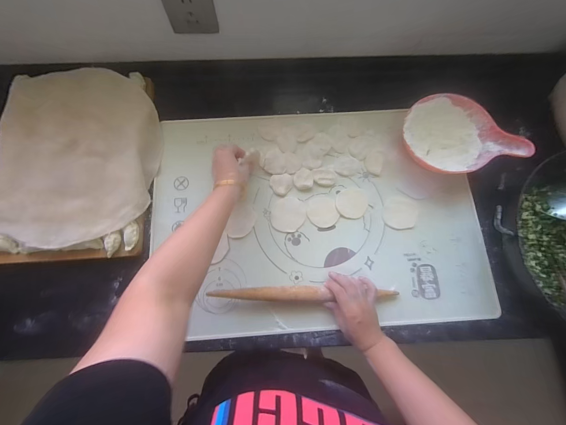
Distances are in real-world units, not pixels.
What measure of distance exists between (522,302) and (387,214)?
0.282 metres

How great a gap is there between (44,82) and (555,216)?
1048mm

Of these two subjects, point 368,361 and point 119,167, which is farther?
point 119,167

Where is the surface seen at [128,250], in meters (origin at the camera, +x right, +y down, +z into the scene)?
(-0.288, 0.070, 0.483)

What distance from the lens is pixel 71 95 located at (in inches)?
21.46

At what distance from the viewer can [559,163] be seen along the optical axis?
502mm

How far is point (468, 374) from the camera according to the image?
3.958 ft

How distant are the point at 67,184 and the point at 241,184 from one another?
35.2 centimetres

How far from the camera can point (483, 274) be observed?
493mm

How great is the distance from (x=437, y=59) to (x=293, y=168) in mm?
521

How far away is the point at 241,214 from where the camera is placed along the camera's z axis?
0.514 m

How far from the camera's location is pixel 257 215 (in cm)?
51.7

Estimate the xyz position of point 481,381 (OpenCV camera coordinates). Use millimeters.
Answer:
(896, 765, 1172)

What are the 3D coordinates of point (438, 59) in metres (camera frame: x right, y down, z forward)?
(0.412, -0.405, 0.688)

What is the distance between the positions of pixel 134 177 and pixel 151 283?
294 mm

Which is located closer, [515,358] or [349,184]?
[349,184]

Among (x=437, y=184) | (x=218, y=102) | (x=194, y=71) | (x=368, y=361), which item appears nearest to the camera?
(x=368, y=361)

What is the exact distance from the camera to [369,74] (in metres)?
0.784

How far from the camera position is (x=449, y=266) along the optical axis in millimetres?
496

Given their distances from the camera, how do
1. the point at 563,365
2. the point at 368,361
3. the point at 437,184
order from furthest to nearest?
the point at 563,365 → the point at 437,184 → the point at 368,361

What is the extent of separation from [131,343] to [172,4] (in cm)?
52.5

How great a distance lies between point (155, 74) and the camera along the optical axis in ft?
2.236

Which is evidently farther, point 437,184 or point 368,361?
point 437,184
